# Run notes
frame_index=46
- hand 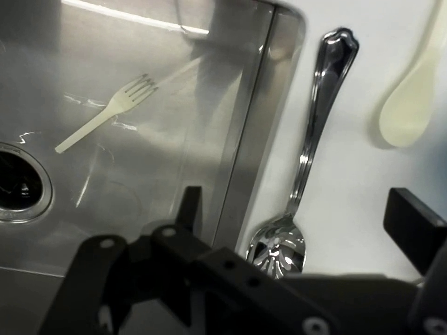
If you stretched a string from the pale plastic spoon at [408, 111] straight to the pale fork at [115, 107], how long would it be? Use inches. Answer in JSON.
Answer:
{"estimate_in": 11.9}
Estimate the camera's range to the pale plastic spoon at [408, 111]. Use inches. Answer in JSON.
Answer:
{"estimate_in": 8.8}
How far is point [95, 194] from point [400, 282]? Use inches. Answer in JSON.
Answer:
{"estimate_in": 16.5}
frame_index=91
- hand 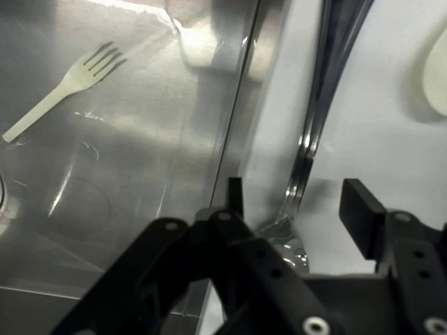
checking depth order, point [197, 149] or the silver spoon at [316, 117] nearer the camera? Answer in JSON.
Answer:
{"estimate": "silver spoon at [316, 117]"}
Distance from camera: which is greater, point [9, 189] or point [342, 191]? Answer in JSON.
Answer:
{"estimate": "point [9, 189]"}
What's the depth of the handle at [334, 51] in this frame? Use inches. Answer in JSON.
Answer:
{"estimate_in": 5.9}
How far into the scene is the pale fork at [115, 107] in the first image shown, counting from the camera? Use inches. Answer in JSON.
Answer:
{"estimate_in": 15.6}
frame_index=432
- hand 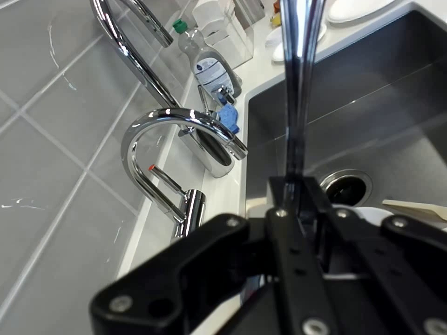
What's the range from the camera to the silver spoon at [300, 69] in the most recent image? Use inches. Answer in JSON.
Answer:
{"estimate_in": 5.3}
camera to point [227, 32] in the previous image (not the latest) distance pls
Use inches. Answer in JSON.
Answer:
{"estimate_in": 12.1}
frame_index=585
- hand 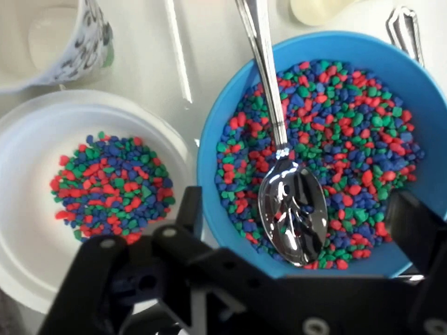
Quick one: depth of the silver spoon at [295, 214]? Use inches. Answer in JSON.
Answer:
{"estimate_in": 9.5}
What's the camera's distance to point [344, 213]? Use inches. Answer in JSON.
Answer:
{"estimate_in": 9.8}
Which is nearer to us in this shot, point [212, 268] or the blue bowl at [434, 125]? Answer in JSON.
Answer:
{"estimate": "point [212, 268]"}
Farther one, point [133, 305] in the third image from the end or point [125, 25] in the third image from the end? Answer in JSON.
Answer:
{"estimate": "point [125, 25] in the third image from the end"}
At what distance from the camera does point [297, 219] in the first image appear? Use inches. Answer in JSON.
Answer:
{"estimate_in": 10.7}
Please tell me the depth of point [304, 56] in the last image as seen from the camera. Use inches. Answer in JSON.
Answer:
{"estimate_in": 9.0}
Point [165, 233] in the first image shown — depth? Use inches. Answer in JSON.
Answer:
{"estimate_in": 4.5}
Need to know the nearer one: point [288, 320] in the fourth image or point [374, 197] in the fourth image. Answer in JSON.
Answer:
{"estimate": "point [288, 320] in the fourth image"}
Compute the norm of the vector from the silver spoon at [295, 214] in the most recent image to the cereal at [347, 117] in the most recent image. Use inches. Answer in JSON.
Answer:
{"estimate_in": 3.2}
